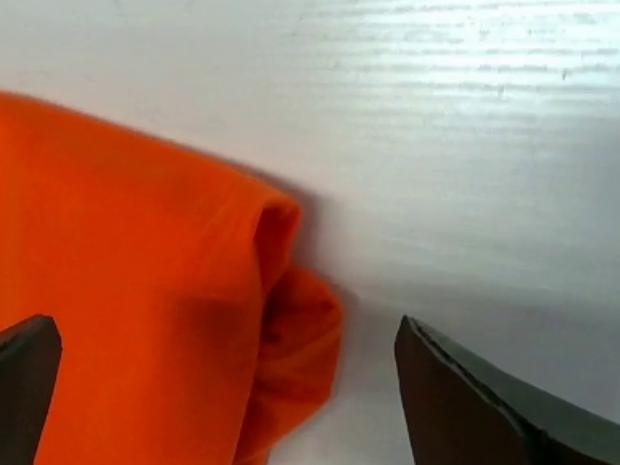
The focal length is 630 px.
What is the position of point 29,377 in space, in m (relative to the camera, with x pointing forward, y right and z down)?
(0.125, -0.058, 0.030)

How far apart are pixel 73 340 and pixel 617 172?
18.6 cm

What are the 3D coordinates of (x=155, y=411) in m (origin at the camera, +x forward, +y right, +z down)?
(0.213, -0.054, 0.062)

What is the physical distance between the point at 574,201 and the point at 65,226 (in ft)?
0.55

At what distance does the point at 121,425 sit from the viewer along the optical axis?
0.22m

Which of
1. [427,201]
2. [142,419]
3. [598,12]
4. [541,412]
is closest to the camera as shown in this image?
[541,412]

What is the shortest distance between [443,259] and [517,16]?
0.07 metres

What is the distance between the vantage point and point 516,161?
0.600 feet

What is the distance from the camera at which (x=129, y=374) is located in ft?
0.71

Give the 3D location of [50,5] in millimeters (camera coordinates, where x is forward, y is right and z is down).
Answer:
(245, -103, -90)

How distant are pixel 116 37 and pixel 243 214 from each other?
96mm

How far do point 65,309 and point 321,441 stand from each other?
107mm

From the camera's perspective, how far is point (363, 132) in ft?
0.66

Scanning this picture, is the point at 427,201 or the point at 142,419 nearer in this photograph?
the point at 427,201

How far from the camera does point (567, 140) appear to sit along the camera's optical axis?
177mm

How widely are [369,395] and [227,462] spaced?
0.05 m

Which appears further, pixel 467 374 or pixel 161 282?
pixel 161 282

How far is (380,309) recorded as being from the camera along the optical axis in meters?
0.21

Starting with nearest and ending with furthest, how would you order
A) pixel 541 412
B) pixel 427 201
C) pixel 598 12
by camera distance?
1. pixel 541 412
2. pixel 598 12
3. pixel 427 201

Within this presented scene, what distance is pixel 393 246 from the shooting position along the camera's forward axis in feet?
0.66

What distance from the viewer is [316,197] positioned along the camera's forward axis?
0.21m

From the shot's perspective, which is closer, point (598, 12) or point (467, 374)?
point (467, 374)

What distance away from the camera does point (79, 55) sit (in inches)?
9.54
